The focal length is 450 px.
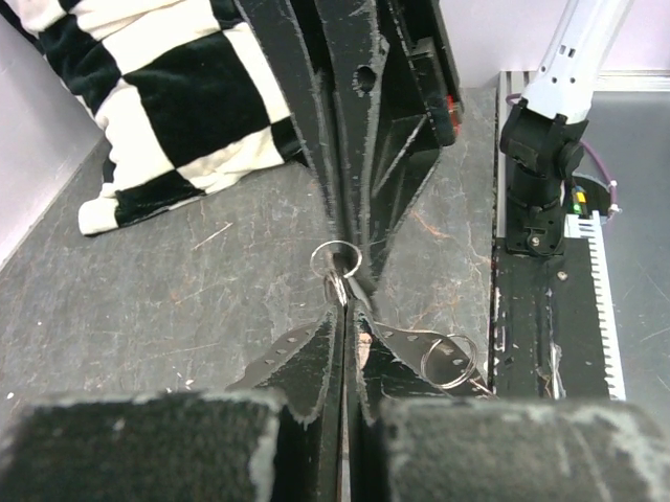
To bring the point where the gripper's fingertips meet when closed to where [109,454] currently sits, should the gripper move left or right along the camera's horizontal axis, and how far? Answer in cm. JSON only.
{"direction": "left", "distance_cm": 1.9}

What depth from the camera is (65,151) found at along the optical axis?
2.671ft

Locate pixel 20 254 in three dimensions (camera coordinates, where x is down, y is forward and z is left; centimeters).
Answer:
(0.5, 69.7, 47.6)

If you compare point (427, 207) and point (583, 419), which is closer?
point (583, 419)

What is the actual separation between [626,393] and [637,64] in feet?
1.873

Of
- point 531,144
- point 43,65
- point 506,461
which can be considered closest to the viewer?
point 506,461

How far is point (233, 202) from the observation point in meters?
0.695

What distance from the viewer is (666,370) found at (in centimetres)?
44.5

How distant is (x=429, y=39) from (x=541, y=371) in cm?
39.8

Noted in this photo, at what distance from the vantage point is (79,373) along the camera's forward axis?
21.84 inches

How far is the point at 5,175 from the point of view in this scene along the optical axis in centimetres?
71.3

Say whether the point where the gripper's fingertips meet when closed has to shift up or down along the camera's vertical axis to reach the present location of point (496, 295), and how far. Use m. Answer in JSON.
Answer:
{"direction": "down", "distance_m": 0.034}

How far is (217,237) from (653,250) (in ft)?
1.867

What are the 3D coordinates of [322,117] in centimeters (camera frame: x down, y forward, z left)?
(-5.1, 17.2, 0.4)

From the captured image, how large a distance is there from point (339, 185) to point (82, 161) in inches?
31.48

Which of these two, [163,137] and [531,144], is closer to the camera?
[531,144]

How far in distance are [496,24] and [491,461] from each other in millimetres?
844

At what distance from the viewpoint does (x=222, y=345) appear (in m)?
0.547

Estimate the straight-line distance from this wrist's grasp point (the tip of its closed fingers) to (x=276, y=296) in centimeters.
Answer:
43.7

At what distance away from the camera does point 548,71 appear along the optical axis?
460mm

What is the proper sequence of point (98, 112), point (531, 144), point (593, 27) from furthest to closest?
point (98, 112) > point (531, 144) > point (593, 27)

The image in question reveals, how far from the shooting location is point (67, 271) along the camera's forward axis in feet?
2.172

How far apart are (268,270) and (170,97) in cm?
27.5

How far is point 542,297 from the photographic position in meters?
0.518

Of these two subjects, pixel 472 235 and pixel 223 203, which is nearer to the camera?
pixel 472 235

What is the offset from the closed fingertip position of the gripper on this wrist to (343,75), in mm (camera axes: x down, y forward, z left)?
(-82, 14, 0)

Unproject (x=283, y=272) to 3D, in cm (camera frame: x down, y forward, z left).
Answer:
(2.8, 60.0, 6.8)
